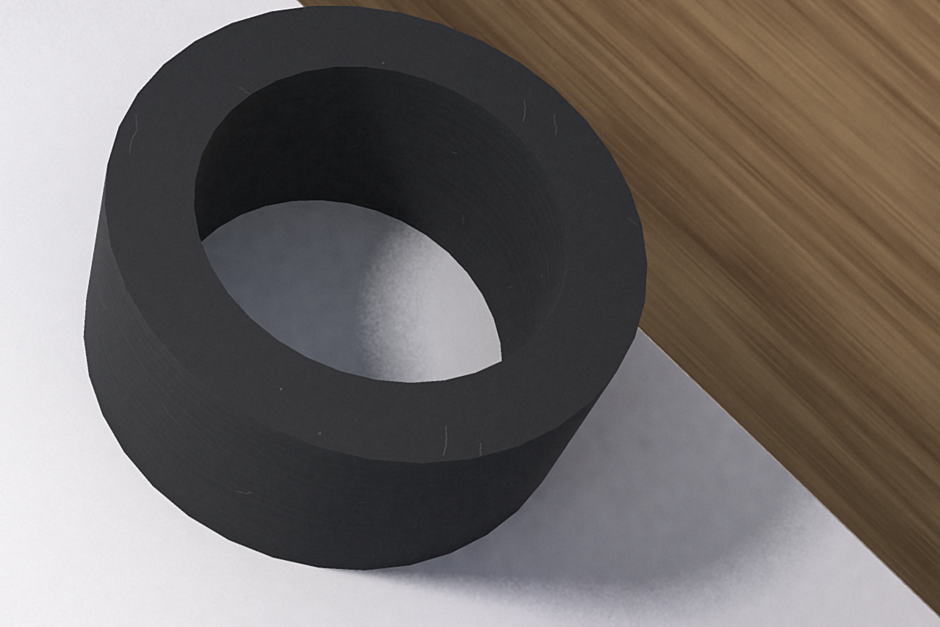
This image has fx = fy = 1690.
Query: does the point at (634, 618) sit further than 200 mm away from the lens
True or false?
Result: True.
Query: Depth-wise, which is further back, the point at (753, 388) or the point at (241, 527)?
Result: The point at (753, 388).
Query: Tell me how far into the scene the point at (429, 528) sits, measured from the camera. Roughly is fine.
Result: 335 mm.
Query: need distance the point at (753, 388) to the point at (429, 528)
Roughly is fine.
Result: 576 mm.
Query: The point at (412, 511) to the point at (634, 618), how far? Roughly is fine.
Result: 61 mm.
